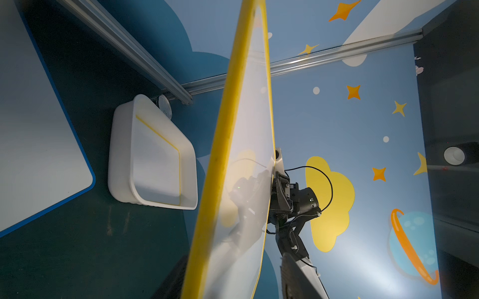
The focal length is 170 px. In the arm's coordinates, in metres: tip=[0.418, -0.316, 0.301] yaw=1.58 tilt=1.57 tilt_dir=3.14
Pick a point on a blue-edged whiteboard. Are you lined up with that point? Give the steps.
Blue-edged whiteboard: pixel (47, 175)
Spot straight below the gripper: (230, 255)
Gap right in the picture: about -0.021 m
Gap up in the picture: about 0.144 m
Picture right, in the arm's axes = (cos(yaw), sin(yaw)) = (cos(1.58), sin(1.58)) = (-0.009, 1.000)
Picture up, in the arm's axes = (-sin(yaw), cos(yaw)) = (-1.000, -0.009)
Move = gap right * picture right + gap up * picture up = -0.021 * (-0.009, 1.000) + 0.144 * (-1.000, -0.009) = (-0.144, -0.022) m
New position = tip + move = (0.418, -0.316) + (-0.144, -0.022) = (0.274, -0.338) m
Length of the move = sqrt((-0.144)^2 + (-0.022)^2) = 0.146 m
Lined up (within 0.02 m)? 0.146 >= 0.02, so no
